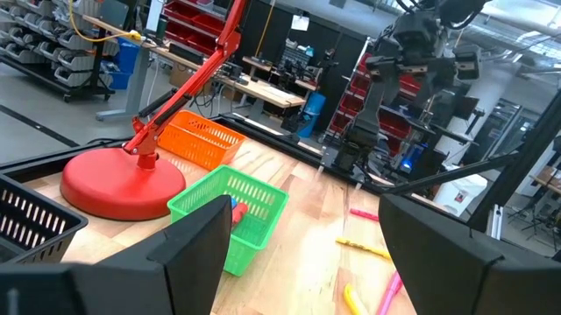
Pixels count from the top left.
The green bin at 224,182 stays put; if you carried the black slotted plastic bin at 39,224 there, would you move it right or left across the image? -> right
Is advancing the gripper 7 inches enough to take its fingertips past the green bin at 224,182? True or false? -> false
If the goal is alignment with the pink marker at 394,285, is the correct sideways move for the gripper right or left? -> right
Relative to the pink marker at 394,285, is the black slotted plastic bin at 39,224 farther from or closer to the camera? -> closer
